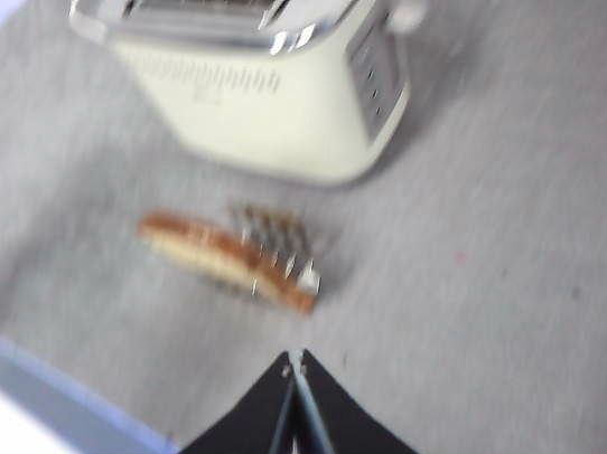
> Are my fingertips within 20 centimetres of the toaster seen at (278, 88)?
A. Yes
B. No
B.
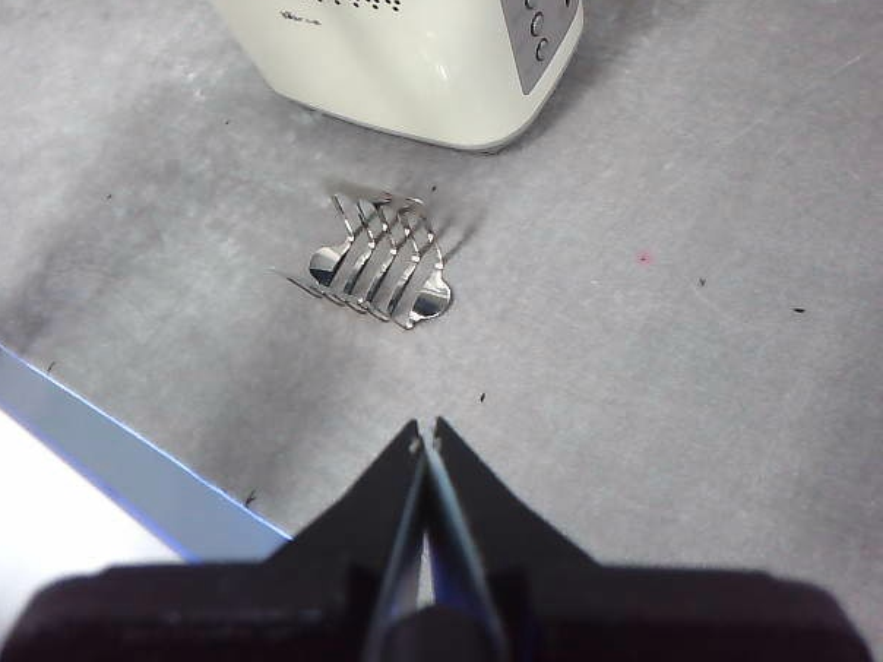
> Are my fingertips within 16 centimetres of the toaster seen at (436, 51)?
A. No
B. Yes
A.
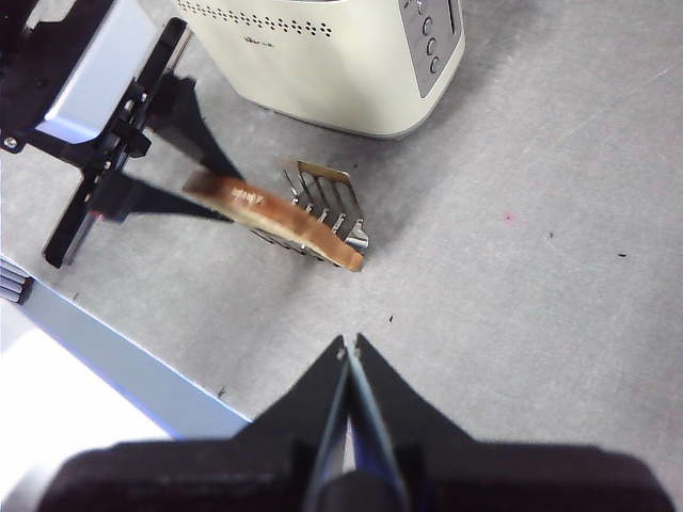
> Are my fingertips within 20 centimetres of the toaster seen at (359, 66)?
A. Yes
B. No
B.
